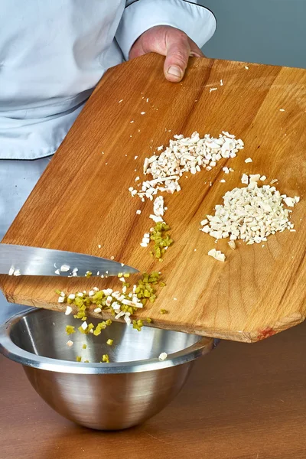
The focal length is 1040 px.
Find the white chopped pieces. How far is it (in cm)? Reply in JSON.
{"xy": [185, 161], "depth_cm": 120.0}
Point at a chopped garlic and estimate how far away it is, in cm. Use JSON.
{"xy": [250, 213], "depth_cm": 110.1}
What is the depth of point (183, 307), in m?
1.040
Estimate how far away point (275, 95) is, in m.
1.288
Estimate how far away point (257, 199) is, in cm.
111.5
